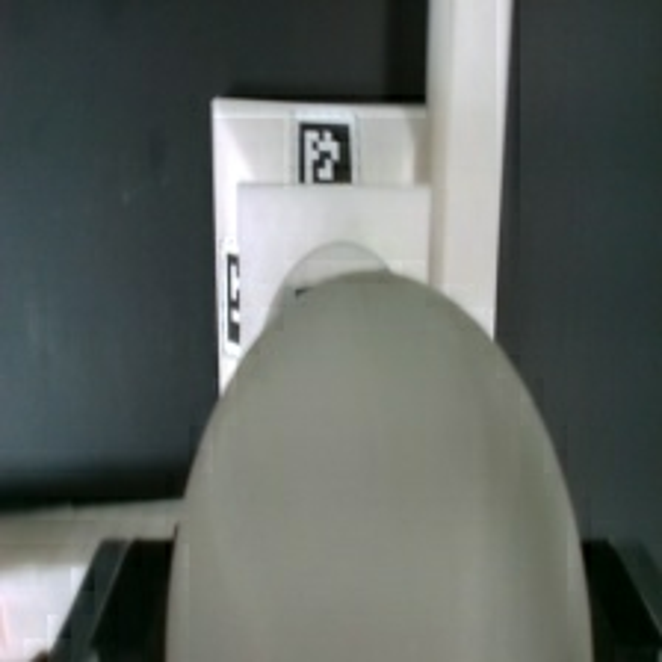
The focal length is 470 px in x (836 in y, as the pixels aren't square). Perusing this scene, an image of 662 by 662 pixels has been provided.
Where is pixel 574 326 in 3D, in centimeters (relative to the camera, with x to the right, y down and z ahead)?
(10.9, 0.0, 21.3)

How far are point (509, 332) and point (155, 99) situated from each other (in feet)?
0.527

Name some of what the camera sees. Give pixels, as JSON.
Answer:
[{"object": "bulb", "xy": [362, 444]}]

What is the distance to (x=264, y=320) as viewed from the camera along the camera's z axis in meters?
0.134

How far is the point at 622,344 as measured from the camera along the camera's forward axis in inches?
8.52

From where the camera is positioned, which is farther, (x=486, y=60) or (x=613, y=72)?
(x=613, y=72)

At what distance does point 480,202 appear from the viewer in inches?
6.69

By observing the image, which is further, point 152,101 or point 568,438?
point 568,438

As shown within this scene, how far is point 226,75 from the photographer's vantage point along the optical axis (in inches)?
7.35

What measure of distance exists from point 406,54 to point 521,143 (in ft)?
0.180

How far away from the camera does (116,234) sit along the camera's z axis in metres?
0.190

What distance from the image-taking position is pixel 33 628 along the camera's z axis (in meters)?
0.172

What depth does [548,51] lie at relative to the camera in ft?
0.647

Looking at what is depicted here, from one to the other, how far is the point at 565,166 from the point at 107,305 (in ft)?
0.647

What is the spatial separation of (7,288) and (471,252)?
0.183 metres

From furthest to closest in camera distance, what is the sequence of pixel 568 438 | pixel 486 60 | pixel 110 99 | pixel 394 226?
pixel 568 438 > pixel 110 99 > pixel 486 60 > pixel 394 226

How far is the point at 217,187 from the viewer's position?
180 mm

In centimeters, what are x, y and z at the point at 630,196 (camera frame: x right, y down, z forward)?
(13.1, -3.2, 20.8)
